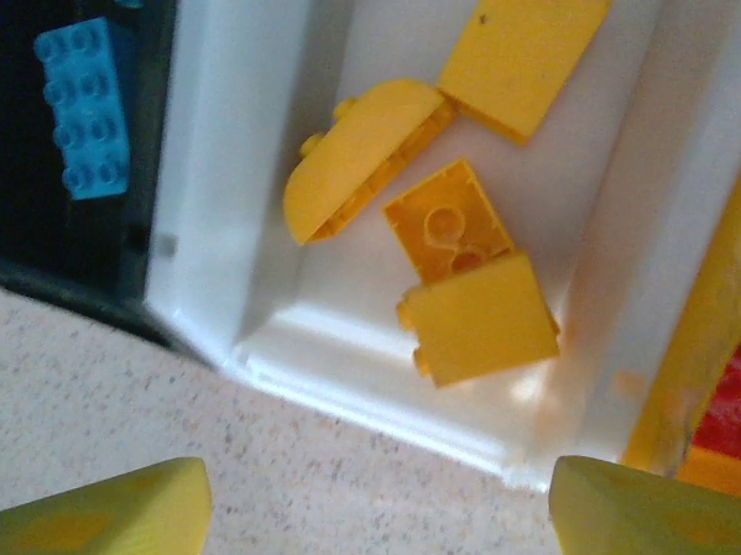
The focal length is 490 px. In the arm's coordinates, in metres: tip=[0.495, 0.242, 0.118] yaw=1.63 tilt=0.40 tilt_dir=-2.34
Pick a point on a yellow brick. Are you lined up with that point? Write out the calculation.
Yellow brick: pixel (445, 223)
Spot straight below the gripper: (431, 383)
Offset right in the picture ≈ 0.001 m
Offset up in the picture ≈ 0.049 m
Picture right, in the arm's axes = (cos(yaw), sin(yaw)) = (cos(1.63), sin(1.63)) = (-0.059, 0.998)
Picture up, in the arm's axes = (-sin(yaw), cos(yaw)) = (-0.998, -0.059)
Move = offset right · picture right + offset up · picture up = 0.001 · (-0.059, 0.998) + 0.049 · (-0.998, -0.059) = (-0.049, -0.002) m
Goal = tip + move = (0.495, 0.242) + (-0.049, -0.002) = (0.446, 0.240) m
Distance to move = √((-0.049)² + (-0.002)²) = 0.049 m
Lined up (within 0.02 m)? 0.049 ≥ 0.02, so no
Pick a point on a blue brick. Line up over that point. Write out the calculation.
Blue brick: pixel (85, 56)
Spot straight below the gripper: (431, 383)
Offset right in the picture ≈ -0.133 m
Offset up in the picture ≈ 0.113 m
Picture right, in the arm's axes = (cos(yaw), sin(yaw)) = (cos(1.63), sin(1.63)) = (-0.059, 0.998)
Picture up, in the arm's axes = (-sin(yaw), cos(yaw)) = (-0.998, -0.059)
Move = offset right · picture right + offset up · picture up = -0.133 · (-0.059, 0.998) + 0.113 · (-0.998, -0.059) = (-0.105, -0.139) m
Goal = tip + move = (0.495, 0.242) + (-0.105, -0.139) = (0.390, 0.103) m
Distance to move = √((-0.105)² + (-0.139)²) = 0.174 m
Already lined up (within 0.02 m)? 0.174 ≥ 0.02, so no
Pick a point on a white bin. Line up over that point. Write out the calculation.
White bin: pixel (612, 197)
Spot straight below the gripper: (431, 383)
Offset right in the picture ≈ 0.049 m
Offset up in the picture ≈ 0.056 m
Picture right, in the arm's axes = (cos(yaw), sin(yaw)) = (cos(1.63), sin(1.63)) = (-0.059, 0.998)
Picture up, in the arm's axes = (-sin(yaw), cos(yaw)) = (-0.998, -0.059)
Move = offset right · picture right + offset up · picture up = 0.049 · (-0.059, 0.998) + 0.056 · (-0.998, -0.059) = (-0.059, 0.046) m
Goal = tip + move = (0.495, 0.242) + (-0.059, 0.046) = (0.436, 0.288) m
Distance to move = √((-0.059)² + 0.046²) = 0.075 m
Already lined up (within 0.02 m)? 0.075 ≥ 0.02, so no
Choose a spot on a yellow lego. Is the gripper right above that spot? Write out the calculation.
Yellow lego: pixel (385, 126)
Spot straight below the gripper: (431, 383)
Offset right in the picture ≈ -0.015 m
Offset up in the picture ≈ 0.078 m
Picture right, in the arm's axes = (cos(yaw), sin(yaw)) = (cos(1.63), sin(1.63)) = (-0.059, 0.998)
Picture up, in the arm's axes = (-sin(yaw), cos(yaw)) = (-0.998, -0.059)
Move = offset right · picture right + offset up · picture up = -0.015 · (-0.059, 0.998) + 0.078 · (-0.998, -0.059) = (-0.077, -0.020) m
Goal = tip + move = (0.495, 0.242) + (-0.077, -0.020) = (0.418, 0.222) m
Distance to move = √((-0.077)² + (-0.020)²) = 0.080 m
Lined up (within 0.02 m)? 0.080 ≥ 0.02, so no
